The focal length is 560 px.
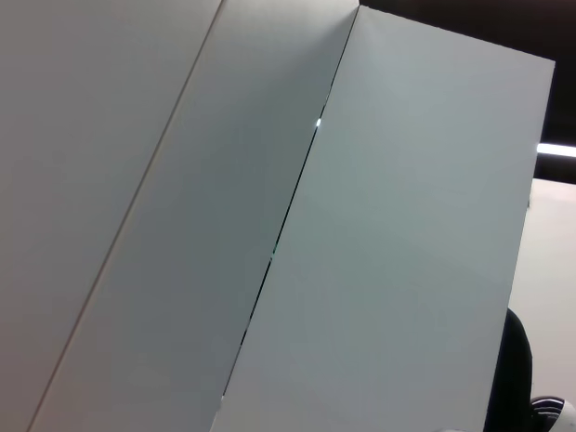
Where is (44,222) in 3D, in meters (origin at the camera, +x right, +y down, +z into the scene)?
(-0.203, 0.005, 0.472)

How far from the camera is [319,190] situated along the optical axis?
3.259 ft

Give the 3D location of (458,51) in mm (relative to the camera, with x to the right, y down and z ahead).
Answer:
(320, -309, 1076)

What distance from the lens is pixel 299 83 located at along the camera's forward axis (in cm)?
92.2

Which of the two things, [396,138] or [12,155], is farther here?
[396,138]

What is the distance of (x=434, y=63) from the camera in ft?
3.510

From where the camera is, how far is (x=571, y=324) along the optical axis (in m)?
2.868

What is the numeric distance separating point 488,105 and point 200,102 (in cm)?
59.8

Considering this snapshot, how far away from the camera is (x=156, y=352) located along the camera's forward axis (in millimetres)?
671

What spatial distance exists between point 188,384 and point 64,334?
0.279m

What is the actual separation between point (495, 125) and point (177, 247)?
2.095ft

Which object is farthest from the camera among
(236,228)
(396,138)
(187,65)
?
(396,138)

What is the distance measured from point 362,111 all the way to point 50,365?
71.7cm

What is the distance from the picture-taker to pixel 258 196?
0.856m

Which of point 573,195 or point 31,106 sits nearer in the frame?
point 31,106

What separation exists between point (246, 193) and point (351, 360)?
12.26 inches

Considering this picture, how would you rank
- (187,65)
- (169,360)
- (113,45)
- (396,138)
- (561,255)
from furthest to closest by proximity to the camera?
(561,255) > (396,138) > (169,360) > (187,65) > (113,45)

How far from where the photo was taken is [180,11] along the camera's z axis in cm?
59.4

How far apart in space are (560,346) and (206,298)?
2.585m

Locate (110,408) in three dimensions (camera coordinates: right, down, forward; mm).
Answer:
(-190, 206, 607)

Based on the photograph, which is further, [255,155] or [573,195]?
[573,195]

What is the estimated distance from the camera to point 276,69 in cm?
83.4

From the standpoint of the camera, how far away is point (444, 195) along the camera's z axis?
976 millimetres
